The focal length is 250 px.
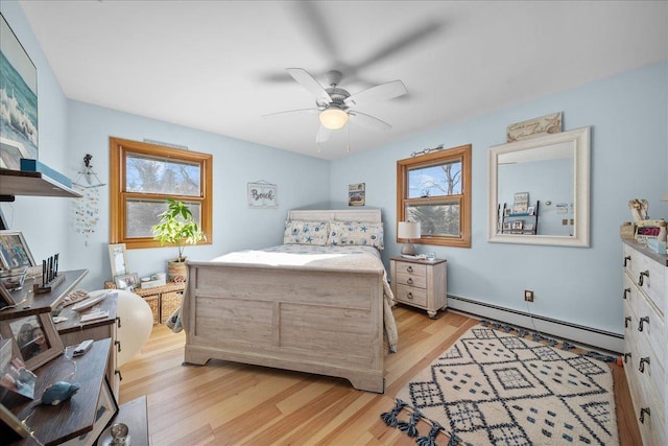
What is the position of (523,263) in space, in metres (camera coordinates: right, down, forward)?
(2.03, 0.44, 2.68)

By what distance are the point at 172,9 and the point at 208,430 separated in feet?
8.04

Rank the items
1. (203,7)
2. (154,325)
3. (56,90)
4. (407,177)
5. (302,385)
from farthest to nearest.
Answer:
(407,177) → (154,325) → (56,90) → (302,385) → (203,7)

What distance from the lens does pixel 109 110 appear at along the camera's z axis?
9.00 feet

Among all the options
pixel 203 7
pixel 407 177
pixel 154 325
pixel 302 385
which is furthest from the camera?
pixel 407 177

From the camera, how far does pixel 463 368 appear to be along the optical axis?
201cm

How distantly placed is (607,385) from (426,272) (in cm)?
161

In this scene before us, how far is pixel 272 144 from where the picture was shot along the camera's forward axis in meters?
4.01

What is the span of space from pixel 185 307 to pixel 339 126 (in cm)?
197

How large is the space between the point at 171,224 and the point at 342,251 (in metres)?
2.12

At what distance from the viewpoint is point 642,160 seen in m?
2.03

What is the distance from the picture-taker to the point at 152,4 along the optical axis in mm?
1427

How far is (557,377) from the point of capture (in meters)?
1.88

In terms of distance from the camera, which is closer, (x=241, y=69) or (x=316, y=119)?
(x=241, y=69)

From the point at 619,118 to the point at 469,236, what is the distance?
1623mm

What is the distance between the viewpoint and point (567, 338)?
2.40m

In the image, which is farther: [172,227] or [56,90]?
[172,227]

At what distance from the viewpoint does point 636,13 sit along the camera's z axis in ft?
4.85

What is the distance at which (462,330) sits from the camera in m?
2.69

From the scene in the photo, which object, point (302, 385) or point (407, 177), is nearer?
point (302, 385)

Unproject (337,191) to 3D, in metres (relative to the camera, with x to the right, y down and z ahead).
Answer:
(0.07, -0.61, 4.84)

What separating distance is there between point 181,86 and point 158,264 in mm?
2115

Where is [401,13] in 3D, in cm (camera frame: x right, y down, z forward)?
(40, -123, 147)
